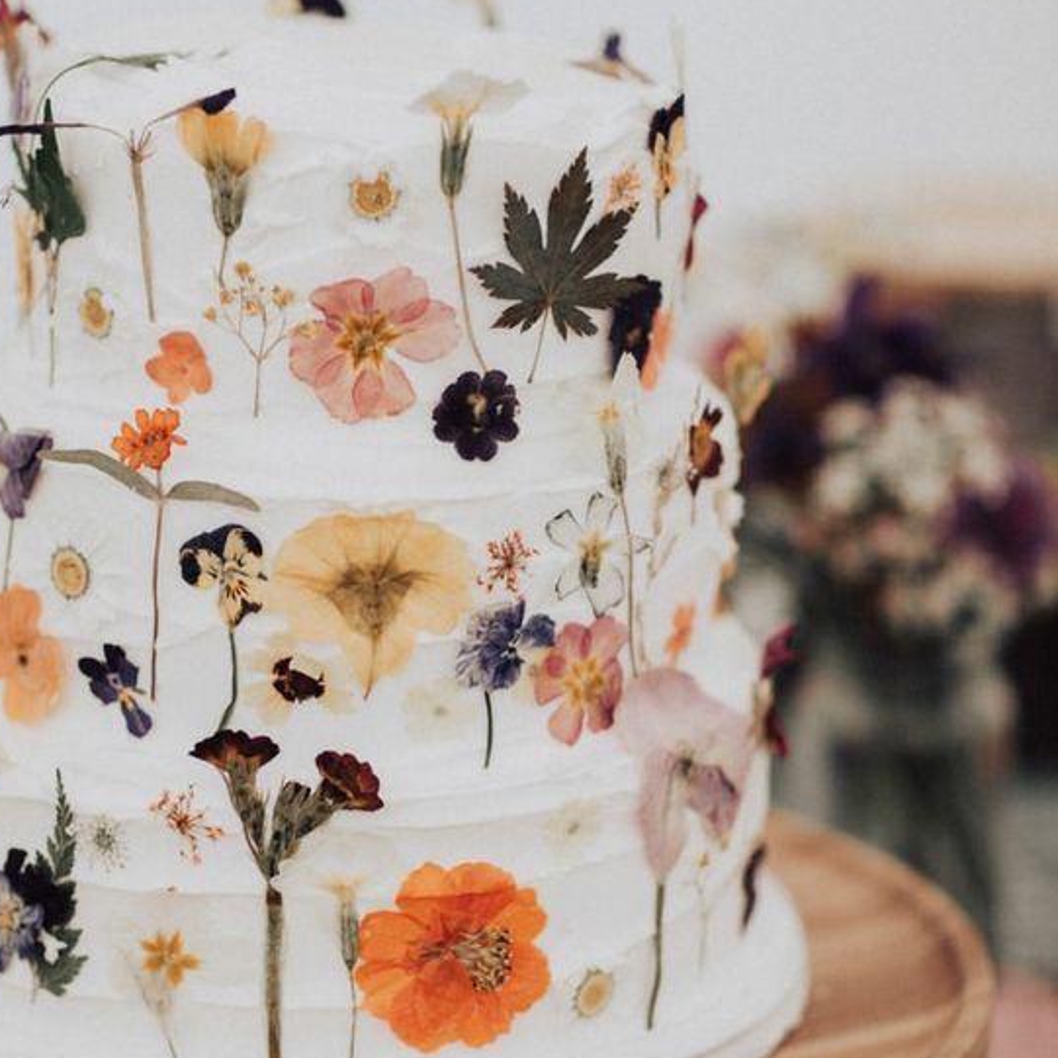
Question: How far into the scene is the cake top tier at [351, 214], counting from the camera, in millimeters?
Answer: 810 millimeters

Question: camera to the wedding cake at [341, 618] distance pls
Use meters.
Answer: 0.810 meters

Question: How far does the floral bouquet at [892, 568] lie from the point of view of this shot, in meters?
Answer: 1.163 meters

